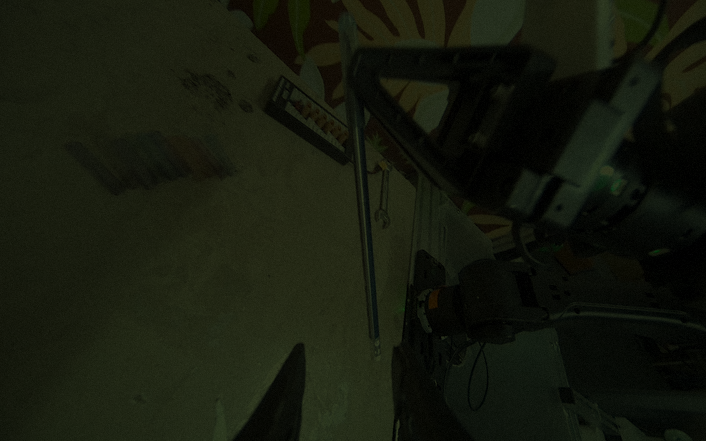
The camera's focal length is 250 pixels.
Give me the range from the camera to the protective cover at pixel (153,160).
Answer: 23.2 cm
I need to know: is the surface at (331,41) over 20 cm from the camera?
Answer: yes
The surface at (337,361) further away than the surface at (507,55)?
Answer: yes
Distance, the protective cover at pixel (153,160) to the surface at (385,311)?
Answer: 31.4 cm
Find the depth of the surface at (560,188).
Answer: 9.5 cm
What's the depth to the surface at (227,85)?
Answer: 32.4 cm
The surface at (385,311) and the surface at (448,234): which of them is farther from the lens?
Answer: the surface at (448,234)
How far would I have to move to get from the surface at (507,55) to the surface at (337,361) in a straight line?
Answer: 28.6 cm
